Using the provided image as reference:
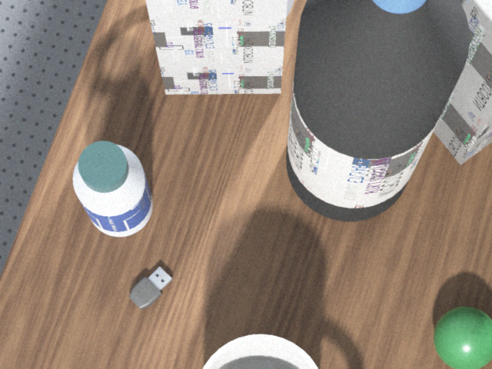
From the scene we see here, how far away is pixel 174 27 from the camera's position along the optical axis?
723 millimetres

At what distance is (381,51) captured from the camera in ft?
1.85

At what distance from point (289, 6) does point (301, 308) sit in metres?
0.22

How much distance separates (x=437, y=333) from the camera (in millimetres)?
769

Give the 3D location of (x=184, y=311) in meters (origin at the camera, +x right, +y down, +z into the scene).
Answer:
(-0.042, 0.087, 0.803)

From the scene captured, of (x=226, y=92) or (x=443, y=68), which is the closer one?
(x=443, y=68)

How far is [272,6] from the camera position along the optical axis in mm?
694

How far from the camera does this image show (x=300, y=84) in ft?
2.09

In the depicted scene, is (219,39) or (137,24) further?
(137,24)

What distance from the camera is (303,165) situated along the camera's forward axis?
746 millimetres

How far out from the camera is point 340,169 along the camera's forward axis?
2.294 ft

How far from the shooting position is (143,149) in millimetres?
833

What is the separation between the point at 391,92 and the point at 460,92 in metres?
0.17

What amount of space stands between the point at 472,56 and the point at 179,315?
26.7 centimetres

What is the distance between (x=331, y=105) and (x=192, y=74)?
0.710 ft

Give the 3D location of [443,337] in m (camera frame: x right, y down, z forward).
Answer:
(0.128, 0.099, 0.764)

